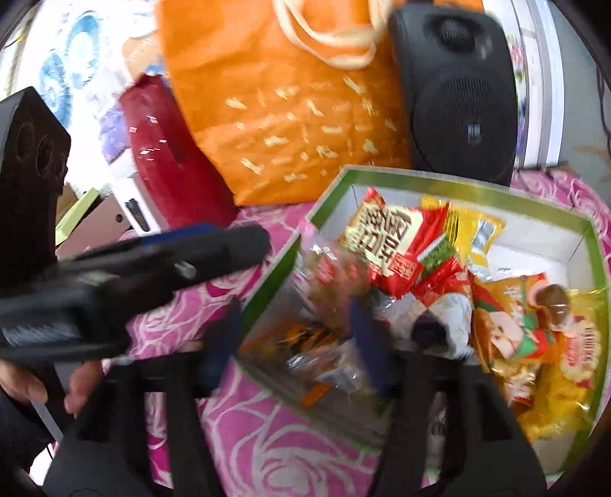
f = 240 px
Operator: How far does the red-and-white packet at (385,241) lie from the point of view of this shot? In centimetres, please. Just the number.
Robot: 16.1
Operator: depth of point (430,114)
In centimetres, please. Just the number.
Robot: 15.3
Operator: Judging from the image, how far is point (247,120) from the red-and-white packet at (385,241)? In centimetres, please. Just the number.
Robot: 21.6
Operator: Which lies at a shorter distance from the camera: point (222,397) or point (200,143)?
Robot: point (222,397)
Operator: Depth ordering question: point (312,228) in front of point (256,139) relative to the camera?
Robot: yep
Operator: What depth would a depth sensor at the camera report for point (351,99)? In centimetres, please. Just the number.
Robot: 23.8
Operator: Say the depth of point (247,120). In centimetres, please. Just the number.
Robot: 25.8
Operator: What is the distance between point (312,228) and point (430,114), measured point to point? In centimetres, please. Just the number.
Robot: 14.3
